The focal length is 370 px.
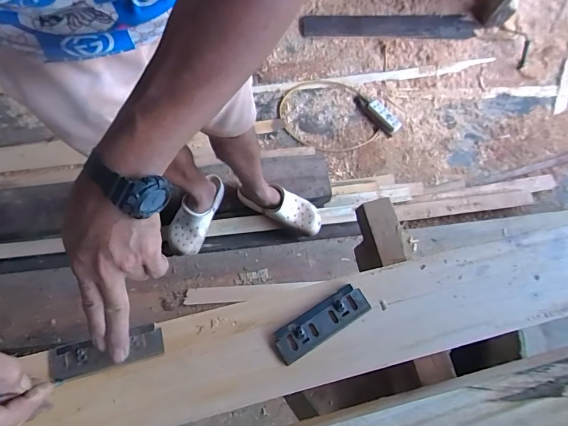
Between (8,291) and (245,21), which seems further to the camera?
(8,291)

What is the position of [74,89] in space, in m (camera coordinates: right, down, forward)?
(-0.265, -0.156, 0.446)

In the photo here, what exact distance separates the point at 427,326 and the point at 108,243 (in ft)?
1.09

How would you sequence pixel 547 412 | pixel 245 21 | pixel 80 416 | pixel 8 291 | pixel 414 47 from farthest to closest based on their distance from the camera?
pixel 414 47
pixel 8 291
pixel 547 412
pixel 80 416
pixel 245 21

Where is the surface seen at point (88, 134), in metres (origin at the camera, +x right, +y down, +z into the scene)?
(-0.285, -0.114, 0.514)

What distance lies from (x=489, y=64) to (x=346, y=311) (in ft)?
5.52

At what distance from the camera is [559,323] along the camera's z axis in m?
0.98

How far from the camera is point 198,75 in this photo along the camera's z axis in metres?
0.29

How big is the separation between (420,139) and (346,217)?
538 millimetres

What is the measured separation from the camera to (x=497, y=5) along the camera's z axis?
5.447 ft

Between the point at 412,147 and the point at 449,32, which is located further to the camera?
the point at 449,32

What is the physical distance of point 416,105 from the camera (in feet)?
5.15

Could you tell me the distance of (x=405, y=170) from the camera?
1.45 metres

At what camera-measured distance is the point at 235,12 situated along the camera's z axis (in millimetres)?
264

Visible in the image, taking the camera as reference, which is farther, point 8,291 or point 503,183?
point 503,183

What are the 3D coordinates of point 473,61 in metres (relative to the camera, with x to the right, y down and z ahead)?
(0.787, -0.633, 1.619)

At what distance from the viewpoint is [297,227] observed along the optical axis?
3.826ft

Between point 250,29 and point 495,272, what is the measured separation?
368 millimetres

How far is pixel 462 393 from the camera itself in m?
0.39

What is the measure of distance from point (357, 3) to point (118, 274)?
1739mm

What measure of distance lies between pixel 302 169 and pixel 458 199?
569 millimetres

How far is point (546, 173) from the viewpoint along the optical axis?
149.3cm

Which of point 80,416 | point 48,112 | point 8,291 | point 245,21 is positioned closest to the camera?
point 245,21
